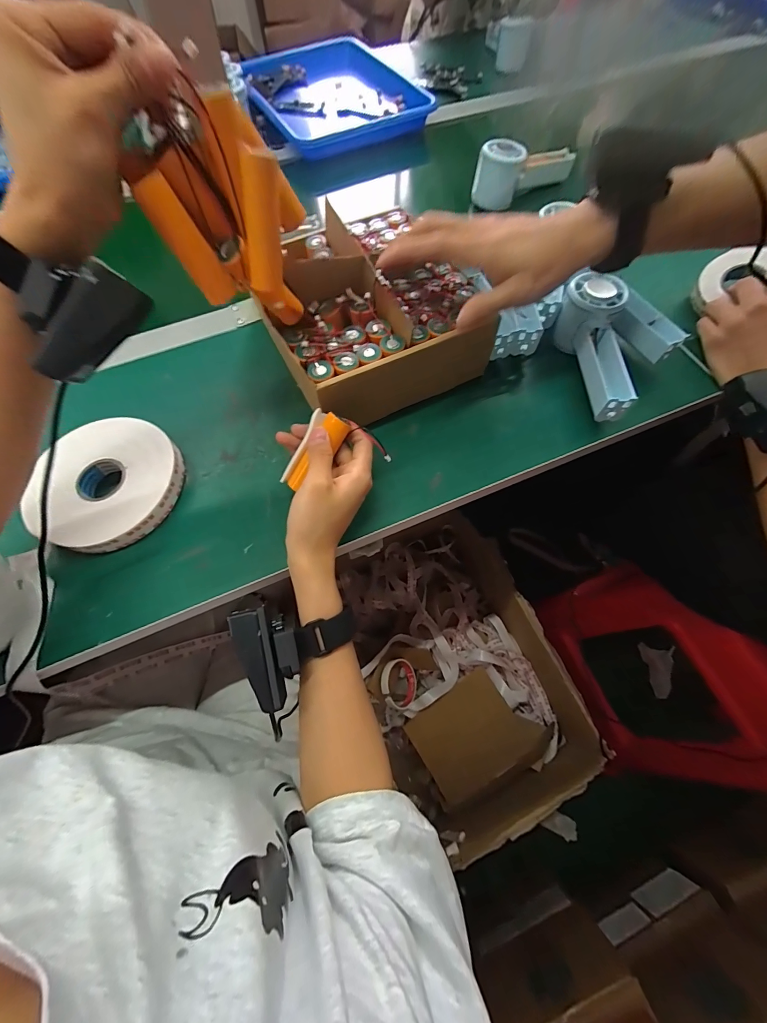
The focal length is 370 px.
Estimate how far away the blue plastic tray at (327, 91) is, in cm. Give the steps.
Endpoints: (274, 130), (428, 91)
Physical size ≈ 28.2 cm
Size in pixels = √((428 − 274)² + (130 − 91)²) = 159 px
Distance from the camera = focal length × physical size ÷ size in pixels = 370 × 28.2 ÷ 159 = 65.6 cm
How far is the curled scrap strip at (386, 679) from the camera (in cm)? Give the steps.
Endpoints: (399, 657), (399, 709)
Physical size ≈ 9.8 cm
Size in pixels = 709 − 657 = 52 px
Distance from the camera = focal length × physical size ÷ size in pixels = 370 × 9.8 ÷ 52 = 69.7 cm
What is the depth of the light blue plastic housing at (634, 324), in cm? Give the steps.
Endpoints: (568, 280), (663, 359)
Physical size ≈ 12.4 cm
Size in pixels = √((663 − 568)² + (359 − 280)²) = 124 px
Distance from the camera = focal length × physical size ÷ size in pixels = 370 × 12.4 ÷ 124 = 37.0 cm
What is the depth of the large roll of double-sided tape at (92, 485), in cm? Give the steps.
Endpoints: (25, 488), (182, 488)
Physical size ≈ 14.4 cm
Size in pixels = 182 − 25 = 157 px
Distance from the camera = focal length × physical size ÷ size in pixels = 370 × 14.4 ÷ 157 = 33.9 cm
